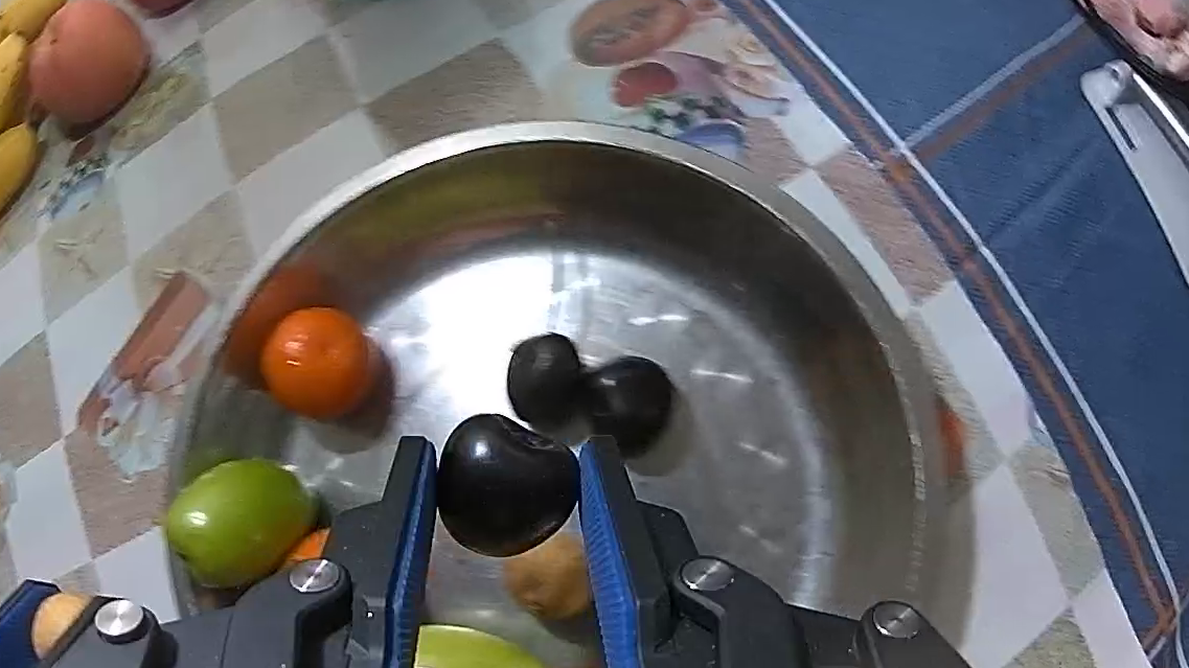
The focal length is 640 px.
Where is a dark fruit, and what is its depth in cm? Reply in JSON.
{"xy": [506, 485], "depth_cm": 11.2}
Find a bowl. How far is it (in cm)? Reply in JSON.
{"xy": [870, 326], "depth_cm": 15.2}
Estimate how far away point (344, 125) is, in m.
0.257
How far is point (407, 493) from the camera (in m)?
0.100
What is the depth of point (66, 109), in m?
0.287
